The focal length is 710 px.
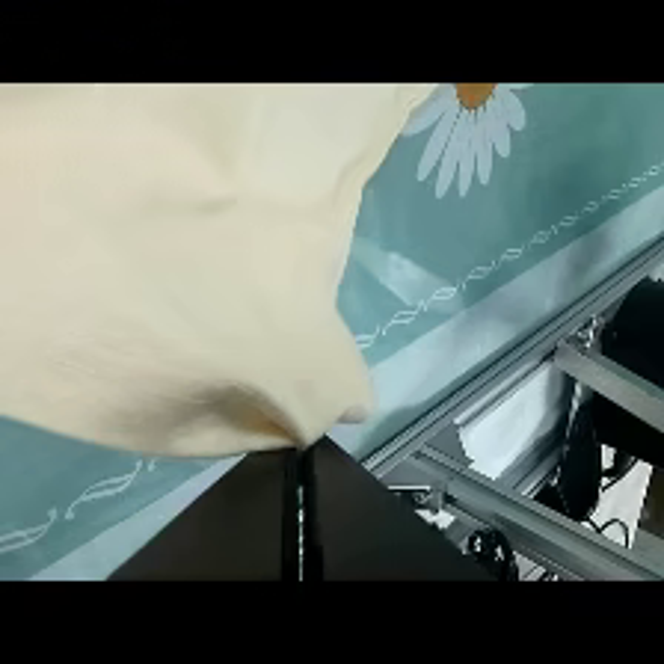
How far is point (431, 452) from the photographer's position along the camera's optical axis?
1.269ft

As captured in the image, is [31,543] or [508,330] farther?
[508,330]

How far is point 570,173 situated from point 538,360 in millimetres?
124

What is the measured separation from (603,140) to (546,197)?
0.073 m

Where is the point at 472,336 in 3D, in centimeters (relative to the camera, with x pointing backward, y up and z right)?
(-42.1, 0.4, 9.6)

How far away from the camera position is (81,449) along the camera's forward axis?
24.0 cm

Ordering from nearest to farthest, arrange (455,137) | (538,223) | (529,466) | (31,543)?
(31,543), (455,137), (538,223), (529,466)

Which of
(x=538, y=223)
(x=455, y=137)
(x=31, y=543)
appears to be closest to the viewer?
(x=31, y=543)

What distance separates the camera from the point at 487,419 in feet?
1.529

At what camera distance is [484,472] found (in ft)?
1.620

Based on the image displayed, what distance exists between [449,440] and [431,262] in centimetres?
10.3

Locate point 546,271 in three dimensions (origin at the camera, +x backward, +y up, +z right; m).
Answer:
(-0.469, 0.048, 0.156)

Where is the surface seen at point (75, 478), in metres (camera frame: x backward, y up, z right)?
(-0.242, -0.046, -0.080)

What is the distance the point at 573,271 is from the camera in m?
0.503

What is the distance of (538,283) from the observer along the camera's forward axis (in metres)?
0.465

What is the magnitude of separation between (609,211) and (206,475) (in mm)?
374

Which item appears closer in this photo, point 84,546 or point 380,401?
point 84,546

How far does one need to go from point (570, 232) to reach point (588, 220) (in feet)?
0.086

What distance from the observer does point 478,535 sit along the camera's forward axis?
0.349 m

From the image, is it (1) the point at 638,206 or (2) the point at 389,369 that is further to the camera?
(1) the point at 638,206

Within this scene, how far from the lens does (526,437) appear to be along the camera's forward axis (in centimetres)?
52.9

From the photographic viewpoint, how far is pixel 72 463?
0.239m
